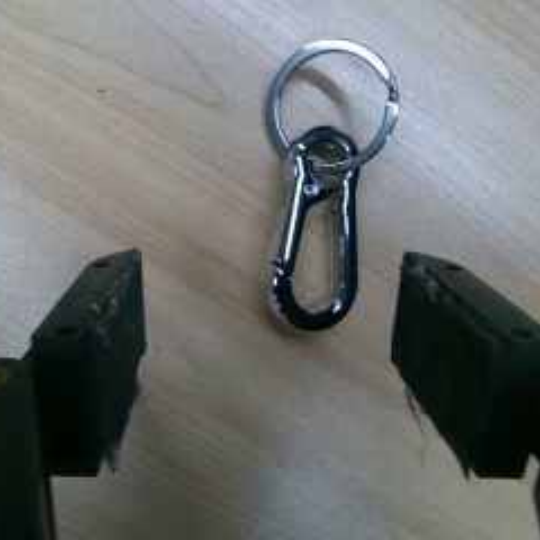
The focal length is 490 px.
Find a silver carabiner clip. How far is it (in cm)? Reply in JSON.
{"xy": [309, 192], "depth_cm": 11.9}
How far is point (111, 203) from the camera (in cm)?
11.7
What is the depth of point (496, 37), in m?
0.123
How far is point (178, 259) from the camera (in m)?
0.120
